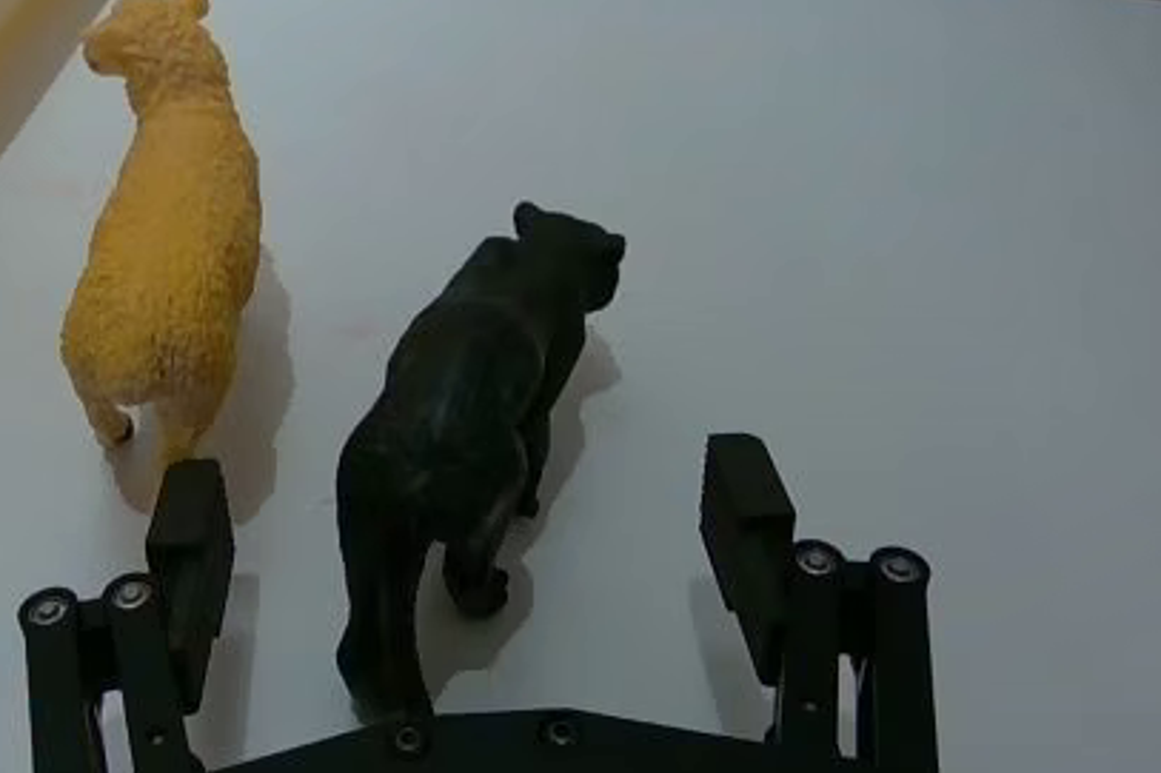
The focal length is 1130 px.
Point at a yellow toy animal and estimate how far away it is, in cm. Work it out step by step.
Pixel: (172, 255)
Edge pixels: (101, 219), (258, 231)
Apparent size = sqrt((258 - 101)^2 + (231 - 219)^2) = 157 px
Actual size ≈ 2.6 cm
Distance = focal length * actual size / apparent size = 1130 * 2.6 / 157 = 18.7 cm
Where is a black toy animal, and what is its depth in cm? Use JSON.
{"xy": [432, 483], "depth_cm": 16.4}
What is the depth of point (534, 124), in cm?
30.6
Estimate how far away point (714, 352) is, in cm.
24.5
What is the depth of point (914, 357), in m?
0.248
